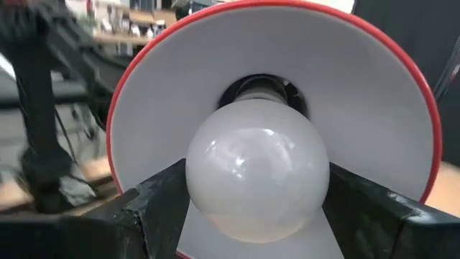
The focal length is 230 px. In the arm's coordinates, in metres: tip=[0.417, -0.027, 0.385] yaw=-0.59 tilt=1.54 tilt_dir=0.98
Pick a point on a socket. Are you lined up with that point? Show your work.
Socket: at (262, 85)
Spot straight below the gripper: (255, 170)
Offset right in the picture ≈ 0.001 m
Offset up in the picture ≈ 0.021 m
Picture right, in the arm's axes = (cos(yaw), sin(yaw)) = (cos(-0.59), sin(-0.59)) = (0.831, -0.556)
Picture up, in the arm's axes = (-sin(yaw), cos(yaw)) = (0.556, 0.831)
Move = offset right × picture right + offset up × picture up = 0.001 × (0.831, -0.556) + 0.021 × (0.556, 0.831) = (0.013, 0.017) m
Target = tip + move = (0.417, -0.027) + (0.013, 0.017) = (0.430, -0.010) m
Distance to move = √(0.013² + 0.017²) = 0.021 m
Lined up (within 0.02 m)? 0.021 ≥ 0.02, so no
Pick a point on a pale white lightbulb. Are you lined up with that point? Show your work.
Pale white lightbulb: at (256, 169)
Spot straight below the gripper: (255, 170)
Offset right in the picture ≈ -0.004 m
Offset up in the picture ≈ -0.027 m
Picture right, in the arm's axes = (cos(yaw), sin(yaw)) = (cos(-0.59), sin(-0.59)) = (0.831, -0.556)
Picture up, in the arm's axes = (-sin(yaw), cos(yaw)) = (0.556, 0.831)
Move = offset right × picture right + offset up × picture up = -0.004 × (0.831, -0.556) + (-0.027) × (0.556, 0.831) = (-0.018, -0.020) m
Target = tip + move = (0.417, -0.027) + (-0.018, -0.020) = (0.399, -0.047) m
Distance to move = √((-0.018)² + (-0.020)²) = 0.027 m
Lined up (within 0.02 m)? 0.027 ≥ 0.02, so no
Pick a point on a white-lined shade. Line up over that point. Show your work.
White-lined shade: at (366, 101)
Spot straight below the gripper: (255, 170)
Offset right in the picture ≈ 0.046 m
Offset up in the picture ≈ 0.007 m
Picture right, in the arm's axes = (cos(yaw), sin(yaw)) = (cos(-0.59), sin(-0.59)) = (0.831, -0.556)
Picture up, in the arm's axes = (-sin(yaw), cos(yaw)) = (0.556, 0.831)
Move = offset right × picture right + offset up × picture up = 0.046 × (0.831, -0.556) + 0.007 × (0.556, 0.831) = (0.042, -0.020) m
Target = tip + move = (0.417, -0.027) + (0.042, -0.020) = (0.459, -0.047) m
Distance to move = √(0.042² + (-0.020)²) = 0.047 m
Lined up to begin with (within 0.02 m)? 0.047 ≥ 0.02, so no
